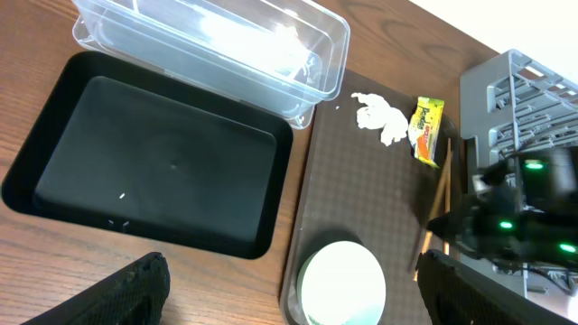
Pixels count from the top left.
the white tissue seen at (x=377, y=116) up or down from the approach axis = down
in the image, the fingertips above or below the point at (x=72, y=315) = above
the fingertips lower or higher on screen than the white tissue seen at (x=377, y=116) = lower
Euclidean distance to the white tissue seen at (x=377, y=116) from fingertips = 17 in
